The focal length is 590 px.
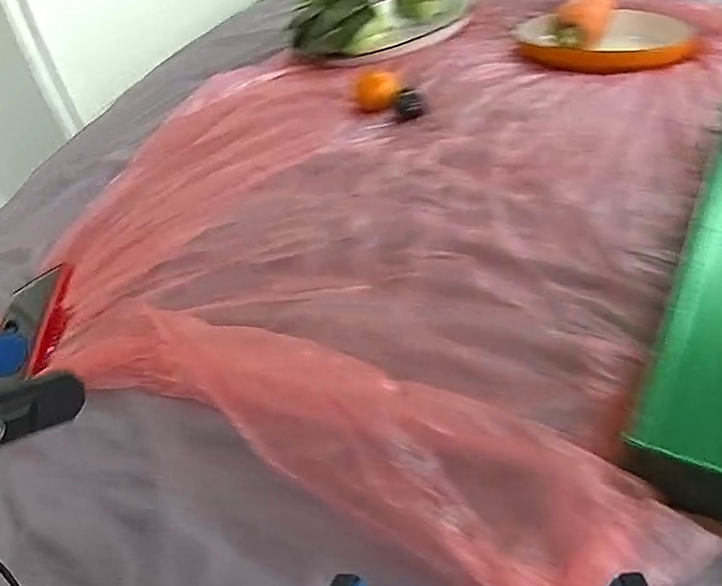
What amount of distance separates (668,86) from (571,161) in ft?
0.452

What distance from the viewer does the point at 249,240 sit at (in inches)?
14.80

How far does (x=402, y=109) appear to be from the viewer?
44.8cm

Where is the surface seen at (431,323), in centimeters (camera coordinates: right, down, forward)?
(3.3, 1.4, 27.5)

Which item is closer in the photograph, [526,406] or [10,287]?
[526,406]

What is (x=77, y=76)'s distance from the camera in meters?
1.055

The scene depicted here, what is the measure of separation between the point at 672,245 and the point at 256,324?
0.221m

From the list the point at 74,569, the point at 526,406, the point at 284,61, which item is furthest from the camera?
the point at 284,61

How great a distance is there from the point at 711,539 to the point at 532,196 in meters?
0.220

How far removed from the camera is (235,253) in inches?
14.61

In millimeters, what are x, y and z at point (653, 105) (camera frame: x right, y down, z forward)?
(195, -144, 368)

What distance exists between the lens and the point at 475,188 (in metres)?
0.344

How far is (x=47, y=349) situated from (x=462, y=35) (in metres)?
0.484

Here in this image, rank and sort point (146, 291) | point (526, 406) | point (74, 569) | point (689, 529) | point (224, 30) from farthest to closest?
point (224, 30) → point (146, 291) → point (74, 569) → point (526, 406) → point (689, 529)

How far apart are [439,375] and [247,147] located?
0.988ft

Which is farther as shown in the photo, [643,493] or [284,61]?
[284,61]

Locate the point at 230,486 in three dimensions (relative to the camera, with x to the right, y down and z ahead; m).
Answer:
(-0.060, 0.081, 0.245)

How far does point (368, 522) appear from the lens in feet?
0.670

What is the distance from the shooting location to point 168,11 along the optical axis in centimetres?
120.6

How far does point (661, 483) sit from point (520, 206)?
7.24 inches

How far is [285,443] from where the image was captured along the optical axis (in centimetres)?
23.7

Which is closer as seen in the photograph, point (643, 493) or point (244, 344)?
point (643, 493)

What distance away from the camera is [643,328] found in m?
0.239
